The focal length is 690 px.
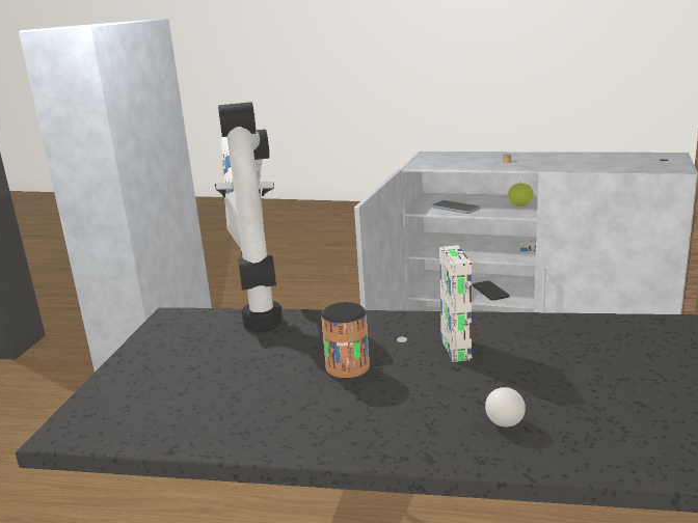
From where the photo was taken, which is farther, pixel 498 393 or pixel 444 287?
pixel 444 287

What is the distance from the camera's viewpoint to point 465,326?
45.37 inches

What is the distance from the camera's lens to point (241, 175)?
4.268 ft

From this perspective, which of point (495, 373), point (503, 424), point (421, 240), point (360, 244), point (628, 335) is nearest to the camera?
point (503, 424)

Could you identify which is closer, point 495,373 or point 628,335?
point 495,373

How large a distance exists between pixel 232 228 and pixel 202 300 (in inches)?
46.12

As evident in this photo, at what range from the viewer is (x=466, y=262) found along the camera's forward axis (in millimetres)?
1115

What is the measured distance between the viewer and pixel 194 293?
2.66 m

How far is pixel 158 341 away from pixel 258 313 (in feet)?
0.65

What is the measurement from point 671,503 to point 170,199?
1.97m

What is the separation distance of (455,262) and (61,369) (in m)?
2.10

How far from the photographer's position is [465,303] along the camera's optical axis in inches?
44.78

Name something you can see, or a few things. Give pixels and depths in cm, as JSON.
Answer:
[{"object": "ball", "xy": [505, 407], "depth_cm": 96.4}, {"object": "can", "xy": [345, 339], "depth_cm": 111.3}, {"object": "box", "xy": [456, 302], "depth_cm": 113.5}]

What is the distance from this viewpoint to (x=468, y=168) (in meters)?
2.18

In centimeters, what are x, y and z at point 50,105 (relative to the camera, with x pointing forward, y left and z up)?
(204.0, 89.0, 46.6)

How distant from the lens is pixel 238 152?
1301 millimetres

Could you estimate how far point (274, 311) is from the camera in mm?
1329

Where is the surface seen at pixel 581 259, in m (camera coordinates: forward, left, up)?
(2.139, -0.713, 0.005)
